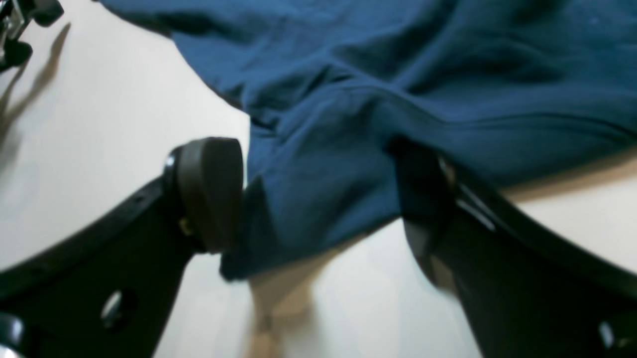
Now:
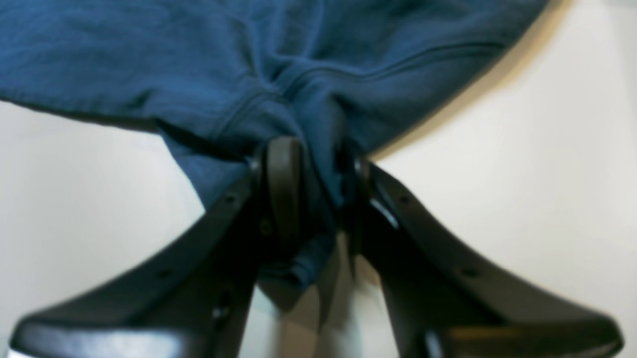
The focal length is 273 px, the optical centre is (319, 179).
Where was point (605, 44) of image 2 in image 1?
out of view
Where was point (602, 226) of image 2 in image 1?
out of view
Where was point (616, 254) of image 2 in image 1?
out of view
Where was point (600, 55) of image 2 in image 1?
out of view
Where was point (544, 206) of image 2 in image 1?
out of view
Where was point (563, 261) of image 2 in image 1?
out of view
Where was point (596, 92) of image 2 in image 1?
out of view
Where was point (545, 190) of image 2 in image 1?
out of view
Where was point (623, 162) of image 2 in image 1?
out of view
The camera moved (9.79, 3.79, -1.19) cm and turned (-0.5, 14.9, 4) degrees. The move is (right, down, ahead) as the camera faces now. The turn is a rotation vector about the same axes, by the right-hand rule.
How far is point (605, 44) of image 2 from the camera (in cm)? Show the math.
Same point in image 1: out of view, so can't triangulate
Estimated depth ≈ 13.6 cm
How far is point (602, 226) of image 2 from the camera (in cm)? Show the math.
Same point in image 1: out of view, so can't triangulate
Estimated depth ≈ 11.2 cm
